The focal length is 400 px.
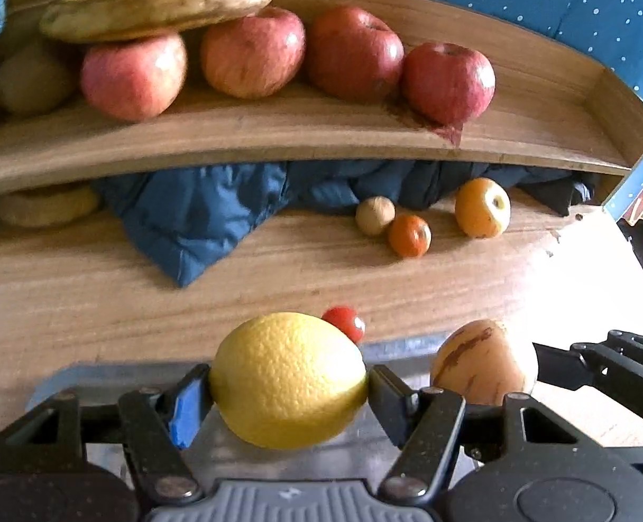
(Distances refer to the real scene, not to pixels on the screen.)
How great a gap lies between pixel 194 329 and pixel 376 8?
266mm

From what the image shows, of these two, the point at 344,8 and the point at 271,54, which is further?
the point at 344,8

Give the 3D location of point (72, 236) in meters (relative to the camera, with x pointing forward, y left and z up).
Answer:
(0.230, 0.171, 0.019)

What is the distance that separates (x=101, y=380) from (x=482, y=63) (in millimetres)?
305

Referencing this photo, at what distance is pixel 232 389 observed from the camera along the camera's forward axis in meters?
0.124

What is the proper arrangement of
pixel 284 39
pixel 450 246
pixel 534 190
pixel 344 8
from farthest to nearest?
pixel 534 190, pixel 450 246, pixel 344 8, pixel 284 39

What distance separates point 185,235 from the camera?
229mm

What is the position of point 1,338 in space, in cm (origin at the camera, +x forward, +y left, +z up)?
(17.9, 19.7, -4.6)

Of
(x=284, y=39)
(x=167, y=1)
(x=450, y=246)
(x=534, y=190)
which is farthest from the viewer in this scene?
(x=534, y=190)

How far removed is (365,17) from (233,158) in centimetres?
13.4

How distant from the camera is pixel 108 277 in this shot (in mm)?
220

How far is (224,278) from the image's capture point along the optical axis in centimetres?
23.8

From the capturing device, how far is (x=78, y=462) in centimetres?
5.6

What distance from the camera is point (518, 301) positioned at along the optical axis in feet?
0.908

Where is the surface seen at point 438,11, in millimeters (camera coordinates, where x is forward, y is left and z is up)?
(264, -99, 205)

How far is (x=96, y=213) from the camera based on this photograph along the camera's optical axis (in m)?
0.245

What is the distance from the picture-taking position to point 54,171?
0.594ft

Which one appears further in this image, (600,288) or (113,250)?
(600,288)

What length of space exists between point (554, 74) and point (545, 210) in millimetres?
154

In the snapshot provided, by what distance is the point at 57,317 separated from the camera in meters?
0.197

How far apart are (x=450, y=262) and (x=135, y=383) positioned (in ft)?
0.750

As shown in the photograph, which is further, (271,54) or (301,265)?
(301,265)

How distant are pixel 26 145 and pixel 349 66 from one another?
210mm
